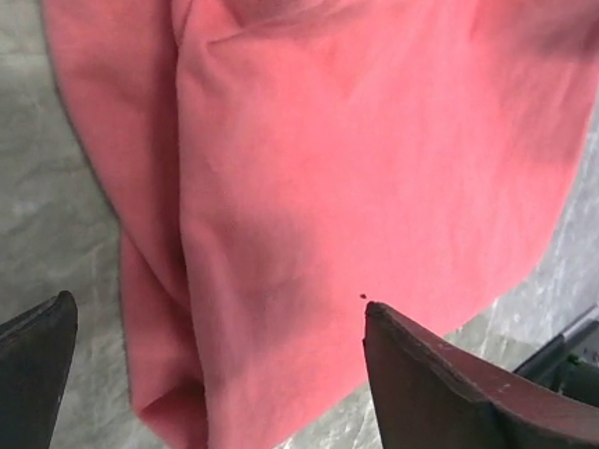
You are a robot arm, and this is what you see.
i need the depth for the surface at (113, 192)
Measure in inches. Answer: It's 6.6 inches away.
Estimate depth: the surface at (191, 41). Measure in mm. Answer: I'd say 146 millimetres.
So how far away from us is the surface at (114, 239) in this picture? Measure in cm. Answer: Roughly 17.7 centimetres from the viewpoint.
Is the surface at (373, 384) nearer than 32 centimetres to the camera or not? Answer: yep
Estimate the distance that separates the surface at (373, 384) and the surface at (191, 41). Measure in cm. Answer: Roughly 10.2 centimetres.
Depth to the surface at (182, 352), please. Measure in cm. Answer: Around 18.4 centimetres.
